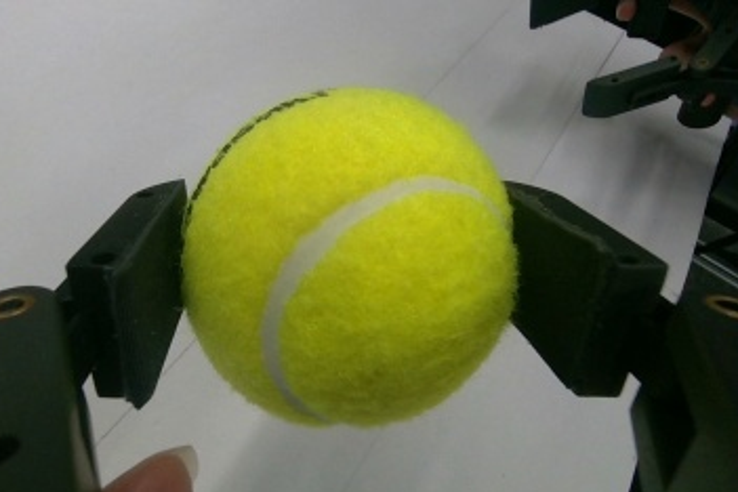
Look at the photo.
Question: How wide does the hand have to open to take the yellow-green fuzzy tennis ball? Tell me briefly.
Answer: My estimate is 6.4 cm.

